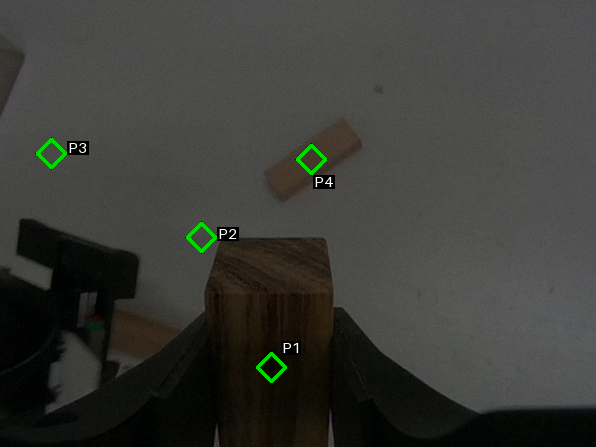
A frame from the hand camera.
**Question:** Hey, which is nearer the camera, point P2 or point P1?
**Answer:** Point P1

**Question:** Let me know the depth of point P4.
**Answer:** 15.2 in

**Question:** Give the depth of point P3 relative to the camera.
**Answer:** 18.0 in

